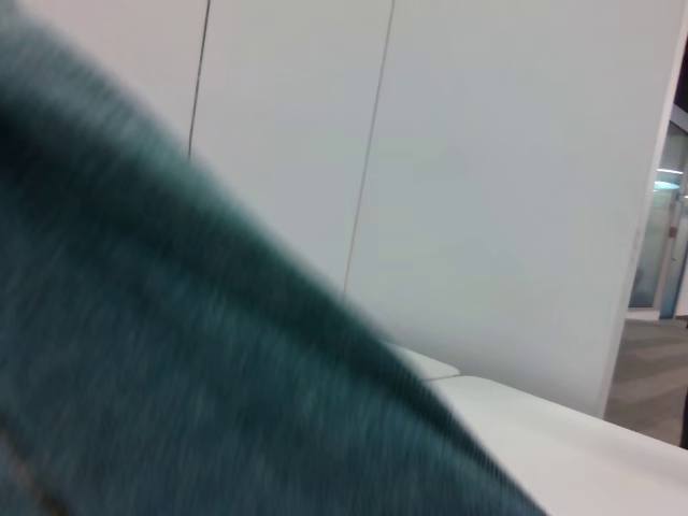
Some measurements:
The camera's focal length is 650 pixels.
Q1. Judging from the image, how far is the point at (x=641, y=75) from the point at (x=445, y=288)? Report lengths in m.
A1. 0.339 m.

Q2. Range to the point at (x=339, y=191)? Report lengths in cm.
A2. 100.4 cm.

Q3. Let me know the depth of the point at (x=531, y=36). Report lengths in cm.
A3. 82.1 cm.

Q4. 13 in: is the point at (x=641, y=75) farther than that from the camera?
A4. Yep.

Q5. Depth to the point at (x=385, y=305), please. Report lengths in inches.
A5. 36.7 in.

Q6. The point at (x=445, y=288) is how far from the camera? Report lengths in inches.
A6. 34.2 in.

